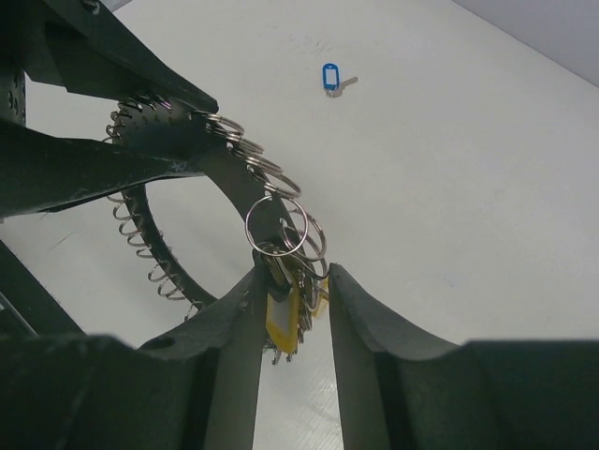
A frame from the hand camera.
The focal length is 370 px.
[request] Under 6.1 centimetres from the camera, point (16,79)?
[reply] Nope
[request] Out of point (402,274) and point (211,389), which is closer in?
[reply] point (211,389)
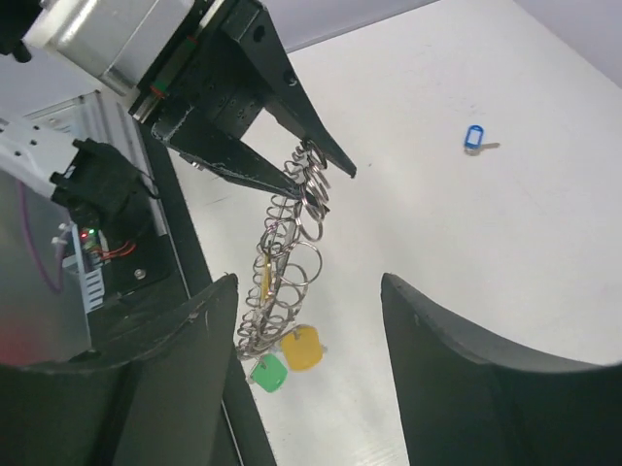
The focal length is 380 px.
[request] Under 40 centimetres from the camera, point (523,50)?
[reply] Nope
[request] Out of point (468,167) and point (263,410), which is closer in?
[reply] point (263,410)
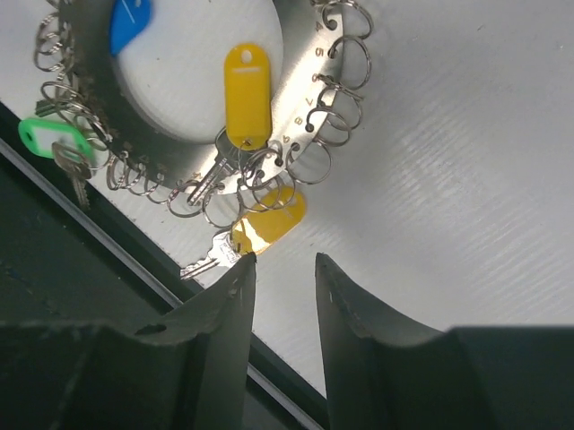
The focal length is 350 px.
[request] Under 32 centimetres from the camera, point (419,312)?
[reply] Yep
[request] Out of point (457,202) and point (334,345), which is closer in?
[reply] point (334,345)
